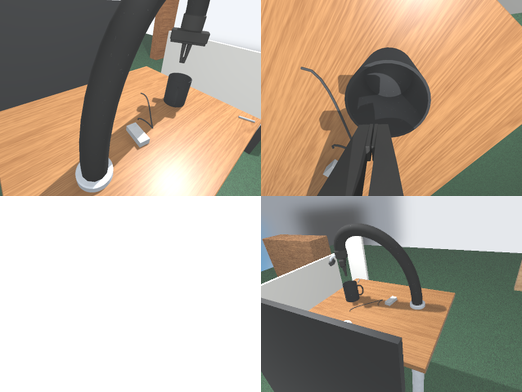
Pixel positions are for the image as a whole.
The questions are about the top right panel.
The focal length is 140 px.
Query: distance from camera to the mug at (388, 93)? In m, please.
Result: 0.268 m.
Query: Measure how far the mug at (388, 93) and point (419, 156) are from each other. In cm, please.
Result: 17.9 cm.
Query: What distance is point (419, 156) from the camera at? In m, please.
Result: 0.341 m.
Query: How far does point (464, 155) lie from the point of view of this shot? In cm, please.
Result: 34.0 cm.
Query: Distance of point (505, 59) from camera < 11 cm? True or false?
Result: False.
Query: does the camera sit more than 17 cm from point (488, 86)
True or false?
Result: True.
